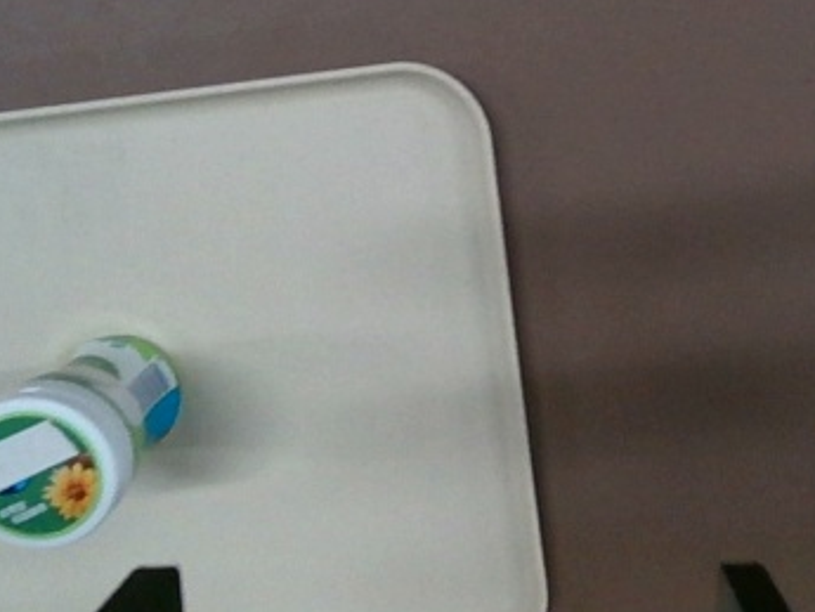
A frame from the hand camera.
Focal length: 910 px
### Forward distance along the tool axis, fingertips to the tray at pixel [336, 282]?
228 millimeters

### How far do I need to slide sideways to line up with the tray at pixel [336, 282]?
64 millimeters left

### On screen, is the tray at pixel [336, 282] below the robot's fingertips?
no

